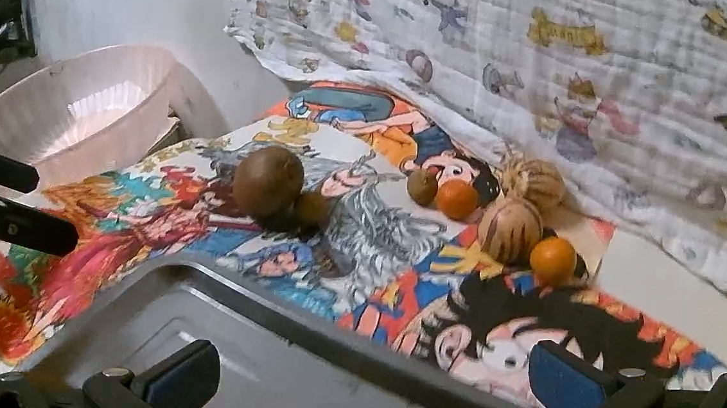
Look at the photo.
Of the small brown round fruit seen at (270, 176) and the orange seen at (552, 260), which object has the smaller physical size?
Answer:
The orange
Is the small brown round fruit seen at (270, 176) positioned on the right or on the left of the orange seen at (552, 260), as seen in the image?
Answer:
Left
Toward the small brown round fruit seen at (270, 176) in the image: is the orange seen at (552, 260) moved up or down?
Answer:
Up
